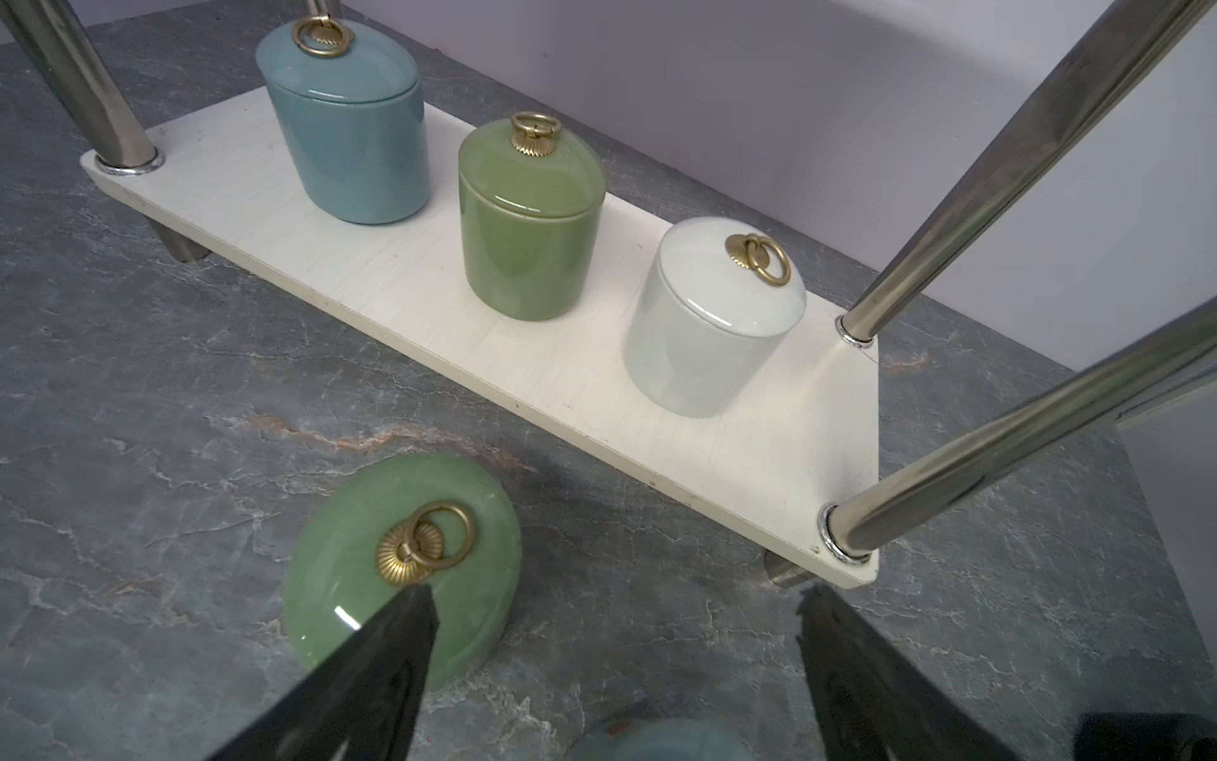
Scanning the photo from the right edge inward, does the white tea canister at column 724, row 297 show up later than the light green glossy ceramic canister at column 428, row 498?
no
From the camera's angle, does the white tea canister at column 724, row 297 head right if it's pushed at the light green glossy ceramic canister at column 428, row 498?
no
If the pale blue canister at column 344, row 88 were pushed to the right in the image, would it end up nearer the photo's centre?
yes
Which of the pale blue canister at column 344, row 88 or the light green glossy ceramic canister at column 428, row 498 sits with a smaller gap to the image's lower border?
the light green glossy ceramic canister
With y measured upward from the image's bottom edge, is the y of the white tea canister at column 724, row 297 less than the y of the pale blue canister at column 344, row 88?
yes
